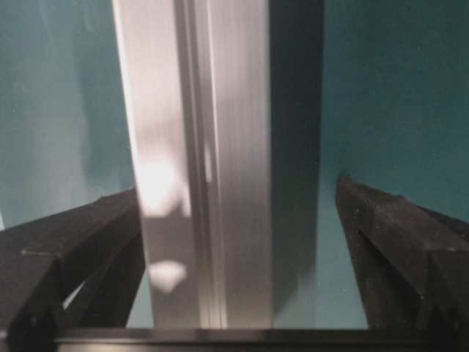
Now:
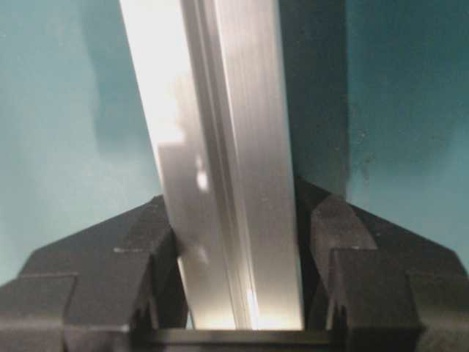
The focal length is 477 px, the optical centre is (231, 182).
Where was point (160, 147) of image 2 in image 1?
moved
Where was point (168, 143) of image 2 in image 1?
moved
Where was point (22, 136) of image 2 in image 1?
out of view
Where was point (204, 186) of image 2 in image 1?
moved
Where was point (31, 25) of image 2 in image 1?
out of view
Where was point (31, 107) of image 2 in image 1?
out of view
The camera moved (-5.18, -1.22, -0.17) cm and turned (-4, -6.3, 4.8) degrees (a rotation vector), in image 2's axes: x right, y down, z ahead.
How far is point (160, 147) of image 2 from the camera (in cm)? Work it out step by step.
Same point in image 1: it moved, so can't triangulate
Depth ≈ 10.6 cm
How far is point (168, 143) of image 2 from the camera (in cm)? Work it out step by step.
Same point in image 1: it moved, so can't triangulate
Depth ≈ 10.6 cm
